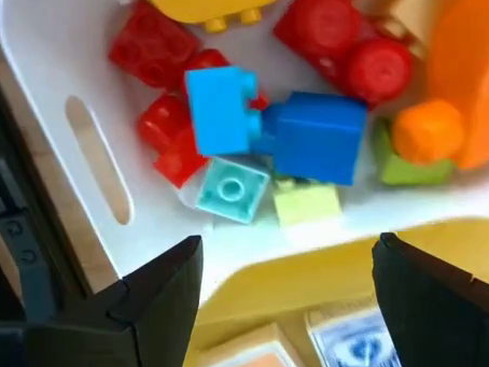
Edge to edge, how wide is the light blue block at (235,182) (centimeters)?
3.2
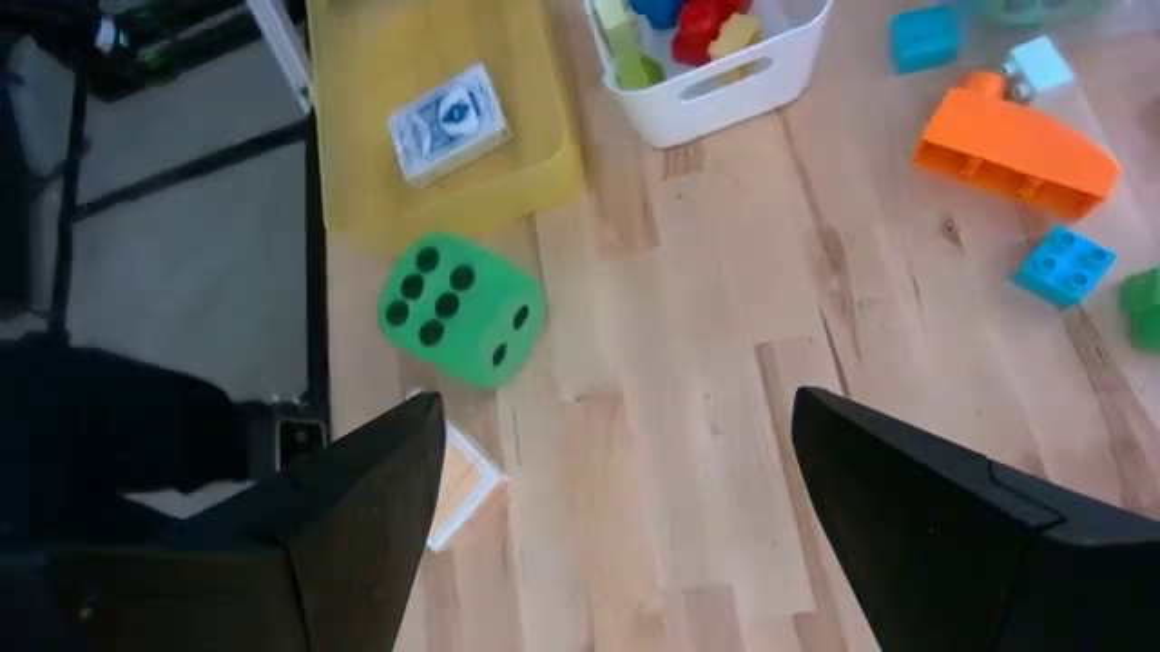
Edge to edge, how wide is the green die at (461,301) (centimeters)?
10.4
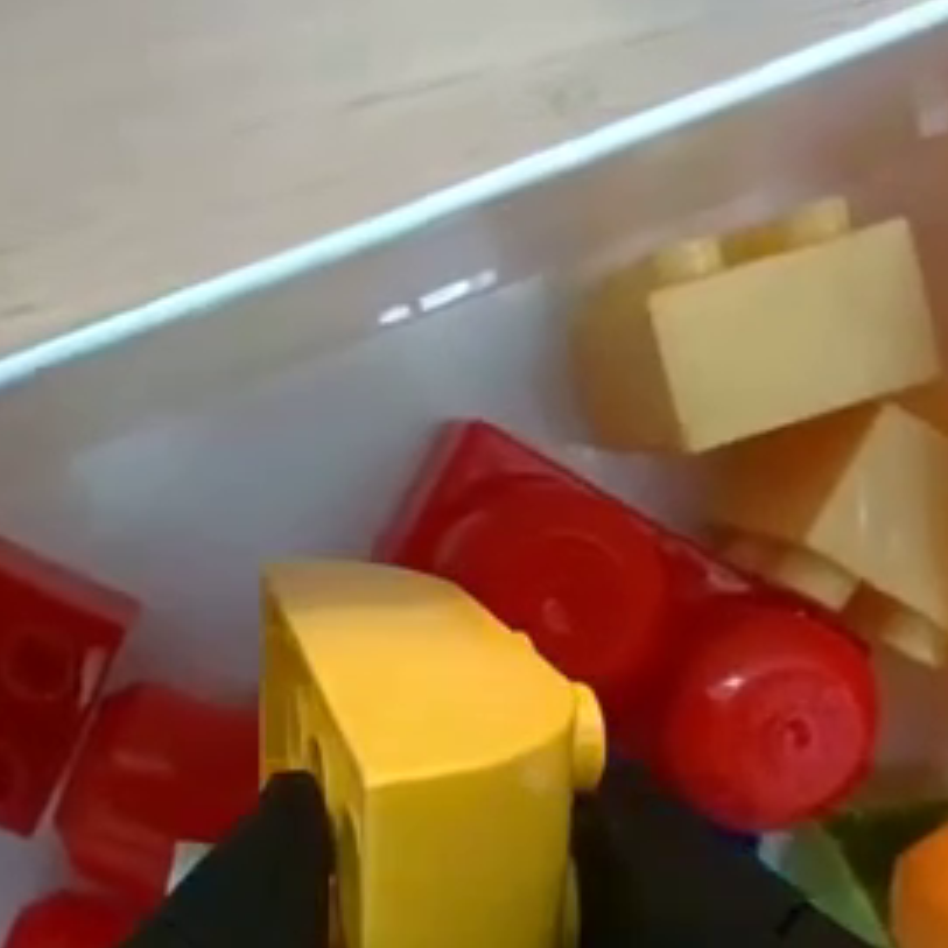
Edge to edge, how wide is the yellow block at (753,330) (centimeters)?
2.3
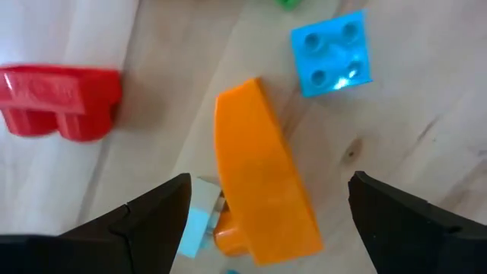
Edge to edge, how wide is the blue block at (329,41) (centimeters)?
3.2
